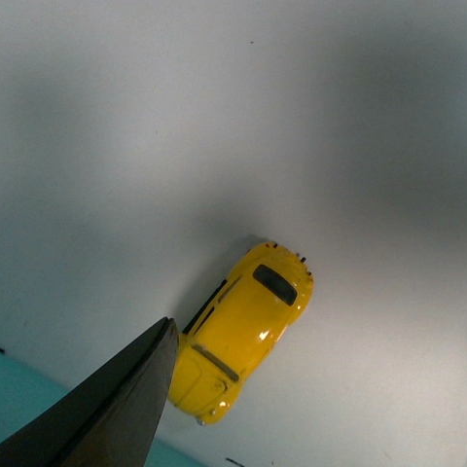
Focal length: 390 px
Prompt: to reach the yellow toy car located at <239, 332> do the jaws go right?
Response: no

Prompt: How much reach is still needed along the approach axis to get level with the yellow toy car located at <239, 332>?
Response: approximately 0.061 metres

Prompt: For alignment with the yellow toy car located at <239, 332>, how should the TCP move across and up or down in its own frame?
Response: left by 0.034 metres, down by 0.062 metres

